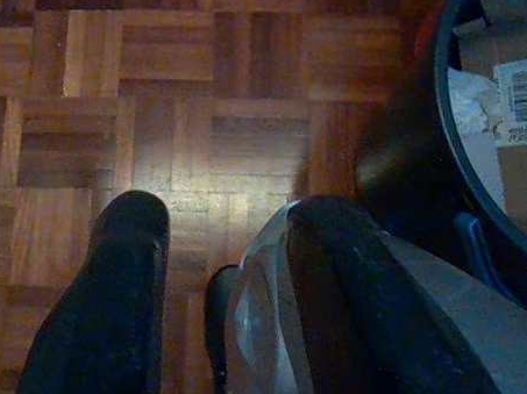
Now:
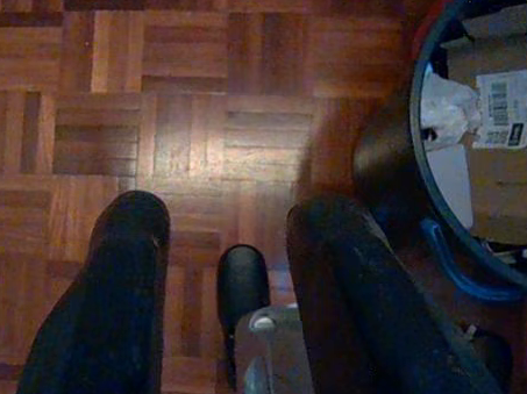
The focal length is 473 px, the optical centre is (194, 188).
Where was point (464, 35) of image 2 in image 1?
[481, 15]
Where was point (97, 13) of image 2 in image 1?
[71, 12]
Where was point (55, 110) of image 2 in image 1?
[22, 117]
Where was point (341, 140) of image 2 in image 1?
[339, 148]
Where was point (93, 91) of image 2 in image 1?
[65, 95]
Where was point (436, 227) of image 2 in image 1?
[475, 222]
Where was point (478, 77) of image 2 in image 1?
[496, 67]
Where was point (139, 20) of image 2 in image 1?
[117, 20]
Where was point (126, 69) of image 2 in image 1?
[102, 72]
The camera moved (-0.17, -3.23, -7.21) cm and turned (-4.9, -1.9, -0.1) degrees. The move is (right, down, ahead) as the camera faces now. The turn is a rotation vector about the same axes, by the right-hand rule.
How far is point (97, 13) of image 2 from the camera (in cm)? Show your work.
Match in image 1: (71, 12)
Lens distortion: small
Without the rotation = (71, 12) rotated by (4.9, 1.9, 0.1) degrees = (84, -34)
Disparity in y = -34 - 13 = -47 px
Pixels from centre = -34 - 188 = -222 px
Depth = (focal length * move down - pixels from centre * move ahead) / disparity = (473 * (-3.23) - (-222) * (-7.21)) / (-47) = (-1527.79 - 1600.62) / (-47) = -3128.41 / (-47) = 66.6 cm
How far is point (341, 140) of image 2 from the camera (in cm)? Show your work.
Match in image 1: (339, 148)
Lens distortion: small
Without the rotation = (339, 148) rotated by (4.9, 1.9, 0.1) degrees = (358, 106)
Disparity in y = 106 - 140 = -34 px
Pixels from centre = 106 - 188 = -82 px
Depth = (focal length * move down - pixels from centre * move ahead) / disparity = (473 * (-3.23) - (-82) * (-7.21)) / (-34) = (-1527.79 - 591.22) / (-34) = -2119.01 / (-34) = 62.3 cm
